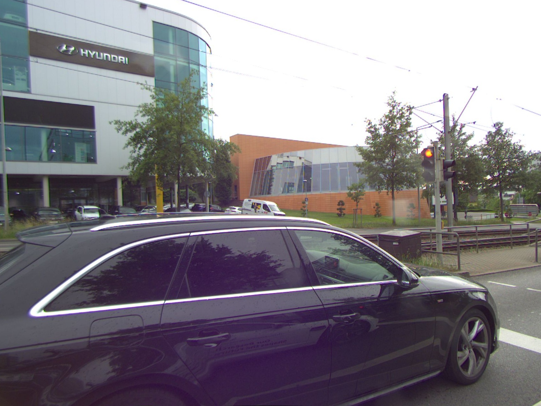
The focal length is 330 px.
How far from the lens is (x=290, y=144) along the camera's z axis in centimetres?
7108

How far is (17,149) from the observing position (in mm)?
27669

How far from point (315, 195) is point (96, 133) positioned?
3335 cm

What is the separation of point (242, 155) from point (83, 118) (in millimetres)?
35496

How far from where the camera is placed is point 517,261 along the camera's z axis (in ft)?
31.0

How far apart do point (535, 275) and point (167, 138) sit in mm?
24128

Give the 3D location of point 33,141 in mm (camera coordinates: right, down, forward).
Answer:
(-20299, -5084, 28439)

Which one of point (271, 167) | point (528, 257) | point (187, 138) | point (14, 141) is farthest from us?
point (271, 167)

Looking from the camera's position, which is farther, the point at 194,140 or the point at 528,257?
the point at 194,140

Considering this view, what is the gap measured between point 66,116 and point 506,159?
175ft

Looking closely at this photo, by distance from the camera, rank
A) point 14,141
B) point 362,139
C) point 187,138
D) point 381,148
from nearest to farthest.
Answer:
1. point 187,138
2. point 14,141
3. point 381,148
4. point 362,139

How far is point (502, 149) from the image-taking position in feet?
154

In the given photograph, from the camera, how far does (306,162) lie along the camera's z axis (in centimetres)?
5686

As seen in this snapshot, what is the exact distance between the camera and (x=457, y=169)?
136 ft

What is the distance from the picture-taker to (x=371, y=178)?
3616 centimetres

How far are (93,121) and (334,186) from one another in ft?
146

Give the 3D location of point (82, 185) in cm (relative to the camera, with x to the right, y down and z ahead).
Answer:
(-2632, -237, 4647)

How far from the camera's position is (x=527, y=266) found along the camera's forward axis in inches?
342

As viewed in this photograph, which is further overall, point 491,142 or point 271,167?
point 271,167

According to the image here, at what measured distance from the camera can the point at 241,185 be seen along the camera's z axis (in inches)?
2500

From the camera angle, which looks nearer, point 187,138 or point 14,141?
point 187,138

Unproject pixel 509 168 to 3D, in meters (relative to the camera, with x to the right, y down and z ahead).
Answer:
(34.65, -4.79, 48.61)

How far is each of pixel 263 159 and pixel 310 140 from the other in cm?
1418
